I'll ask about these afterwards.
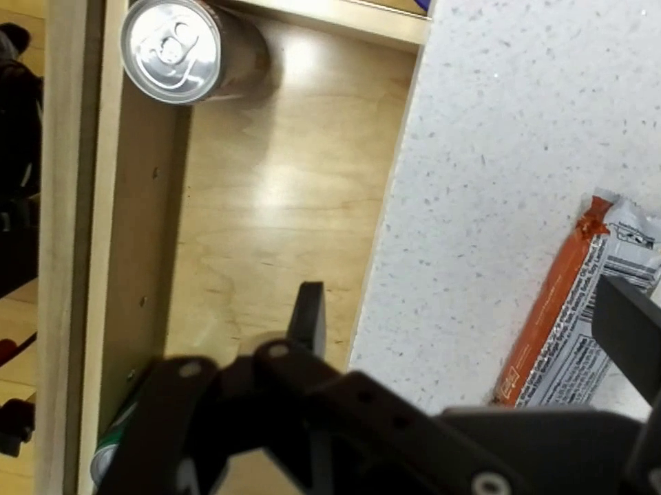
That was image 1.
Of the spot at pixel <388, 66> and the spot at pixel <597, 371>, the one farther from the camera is the spot at pixel <388, 66>.
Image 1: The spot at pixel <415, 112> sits 218 mm from the camera.
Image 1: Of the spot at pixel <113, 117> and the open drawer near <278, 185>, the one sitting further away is the open drawer near <278, 185>.
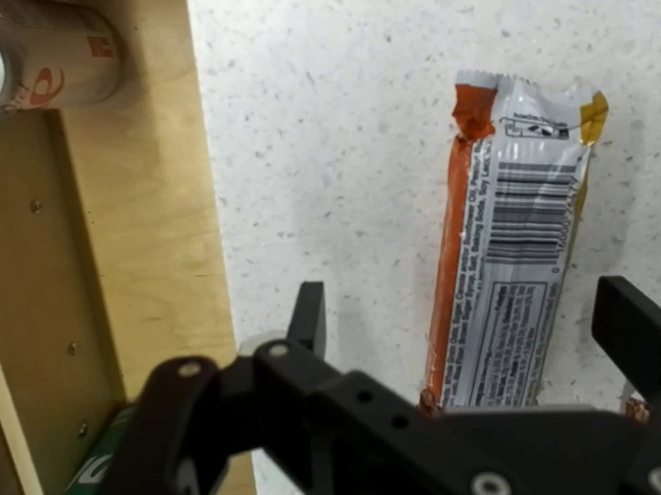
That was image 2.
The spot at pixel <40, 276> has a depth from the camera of 328 mm.
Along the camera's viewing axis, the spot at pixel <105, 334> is 389 mm out.
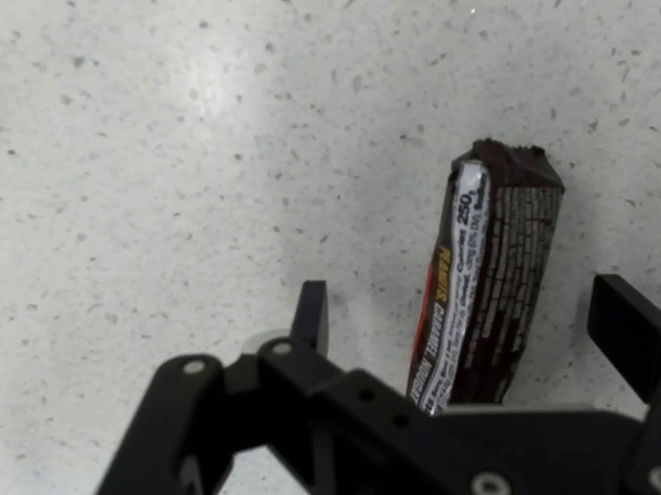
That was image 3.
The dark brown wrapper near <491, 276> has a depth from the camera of 139 mm.
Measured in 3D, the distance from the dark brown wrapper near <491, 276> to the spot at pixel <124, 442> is 99 mm.
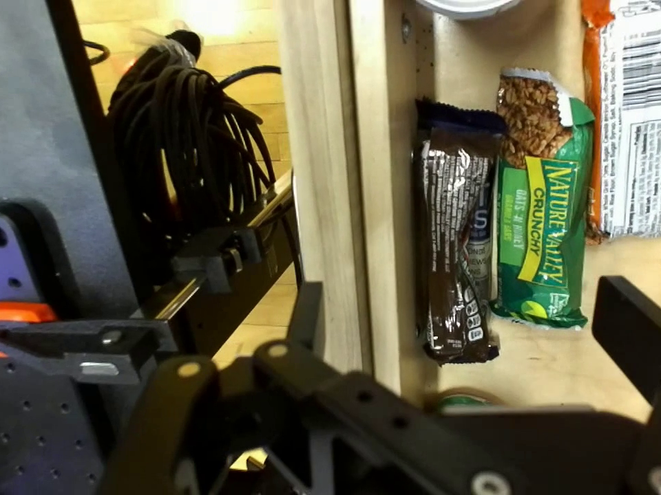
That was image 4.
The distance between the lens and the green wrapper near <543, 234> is 238 mm.
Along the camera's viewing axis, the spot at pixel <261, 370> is 111 mm out.
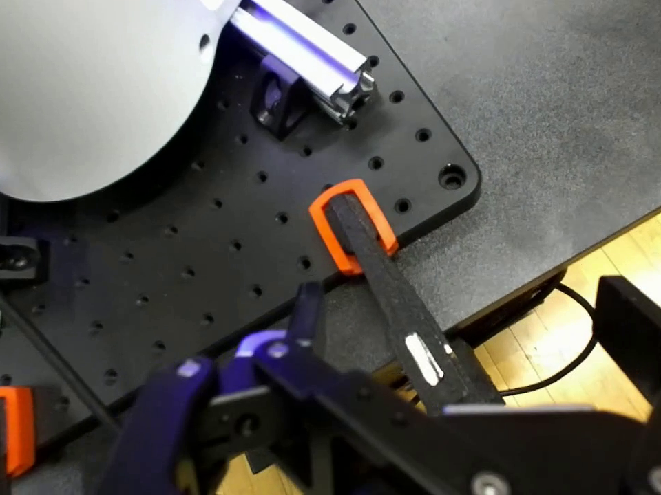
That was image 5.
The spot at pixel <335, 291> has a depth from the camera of 231 mm.
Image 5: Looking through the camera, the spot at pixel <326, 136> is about 244 mm away.
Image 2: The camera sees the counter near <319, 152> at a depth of 173 mm.
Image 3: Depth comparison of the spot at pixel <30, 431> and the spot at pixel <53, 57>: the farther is the spot at pixel <30, 431>.
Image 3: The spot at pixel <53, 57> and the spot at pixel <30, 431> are 143 mm apart.
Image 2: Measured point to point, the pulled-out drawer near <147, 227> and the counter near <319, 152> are 221 mm apart.
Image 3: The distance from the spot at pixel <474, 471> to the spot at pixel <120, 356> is 155 mm.
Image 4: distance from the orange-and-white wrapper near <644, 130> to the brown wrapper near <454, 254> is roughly 101 mm
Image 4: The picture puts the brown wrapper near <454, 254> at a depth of 246 mm.
